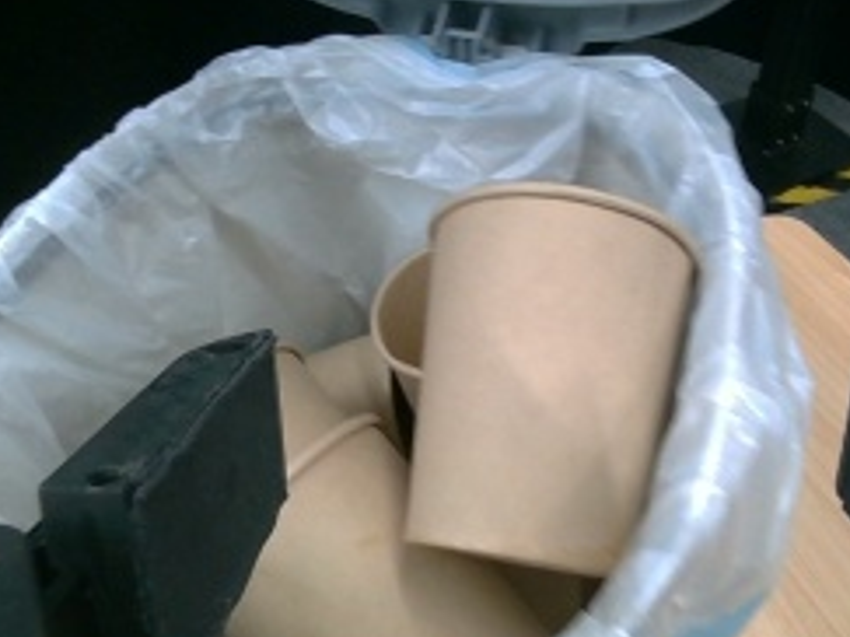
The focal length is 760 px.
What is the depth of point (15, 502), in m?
0.185
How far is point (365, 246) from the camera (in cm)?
28.7
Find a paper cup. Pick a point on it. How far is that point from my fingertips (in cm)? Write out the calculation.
Where the fingertips would meet: at (554, 383), depth ≈ 11.2 cm
Paper cup: at (561, 278), depth ≈ 16.9 cm
Ahead = object depth - fingertip depth = 16.9 - 11.2 = 5.7 cm
Right of the fingertips ≈ 0.6 cm
Down from the fingertips ≈ -1.9 cm
Total distance = √(ahead² + right² + down²) = √(5.7² + 0.6² + (-1.9)²) = 6.0 cm
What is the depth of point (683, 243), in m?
0.183
